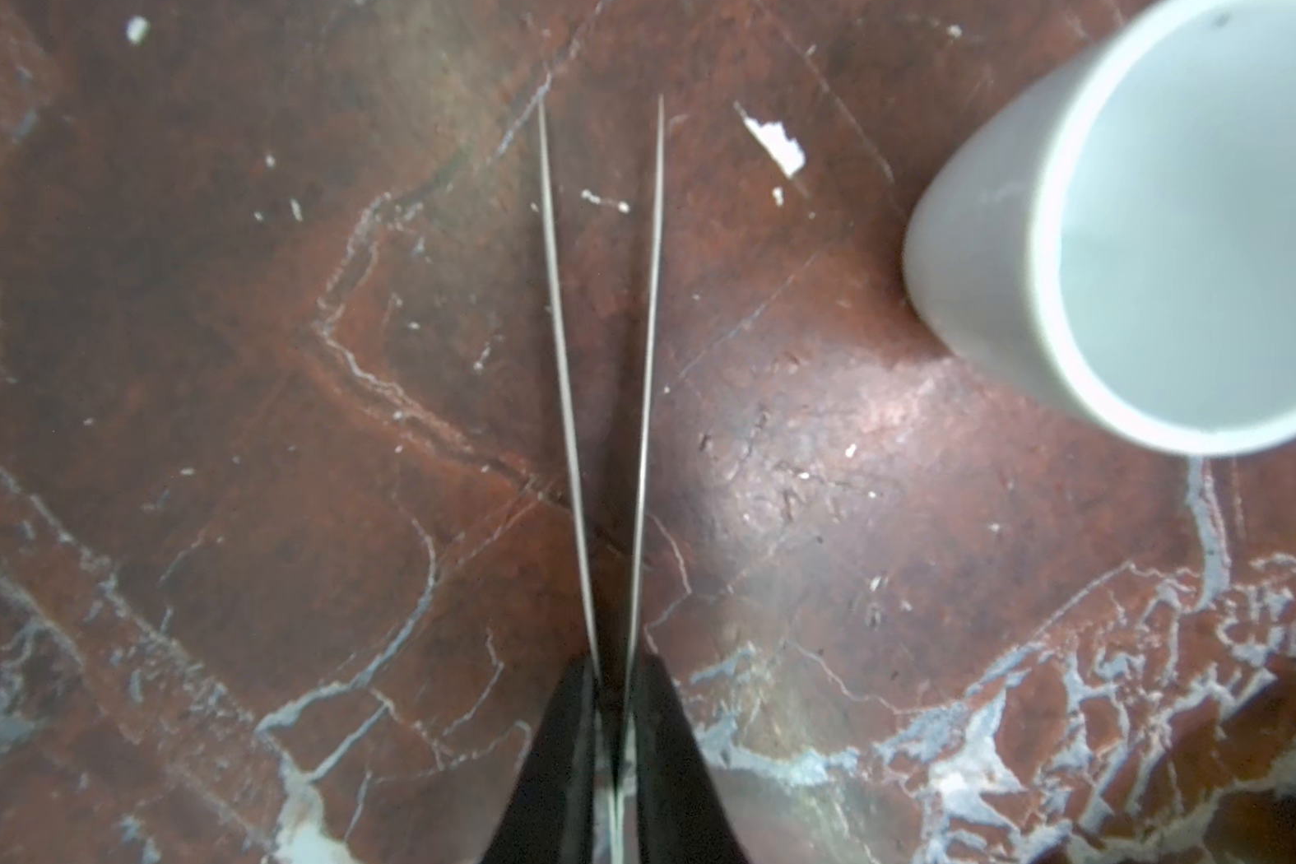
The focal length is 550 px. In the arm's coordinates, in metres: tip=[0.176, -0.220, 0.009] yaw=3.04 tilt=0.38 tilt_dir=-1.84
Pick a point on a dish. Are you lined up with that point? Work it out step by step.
Dish: pixel (982, 241)
Spot straight below the gripper: (608, 680)
Gap right in the image ~ 0.042 m
Gap up in the image ~ 0.068 m
Image right, in the arm's axes = (cos(yaw), sin(yaw)) = (cos(3.04), sin(3.04)) = (-0.995, 0.101)
Image up, in the arm's axes = (-sin(yaw), cos(yaw)) = (-0.101, -0.995)
Move = gap right * image right + gap up * image up = 0.042 * (-0.995, 0.101) + 0.068 * (-0.101, -0.995) = (-0.049, -0.063) m
Goal = tip + move = (0.176, -0.220) + (-0.049, -0.063) = (0.127, -0.283) m
Length of the move = sqrt((-0.049)**2 + (-0.063)**2) = 0.080 m
Lined up (within 0.02 m)? 0.080 >= 0.02, so no
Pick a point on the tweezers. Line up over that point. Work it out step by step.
Tweezers: pixel (567, 360)
Spot straight below the gripper: (608, 680)
Gap right in the image ~ -0.006 m
Gap up in the image ~ 0.054 m
Image right, in the arm's axes = (cos(yaw), sin(yaw)) = (cos(3.04), sin(3.04)) = (-0.995, 0.101)
Image up, in the arm's axes = (-sin(yaw), cos(yaw)) = (-0.101, -0.995)
Move = gap right * image right + gap up * image up = -0.006 * (-0.995, 0.101) + 0.054 * (-0.101, -0.995) = (0.001, -0.054) m
Goal = tip + move = (0.176, -0.220) + (0.001, -0.054) = (0.177, -0.274) m
Length of the move = sqrt(0.001**2 + (-0.054)**2) = 0.054 m
Lined up before the move (within 0.02 m)? 0.054 >= 0.02, so no
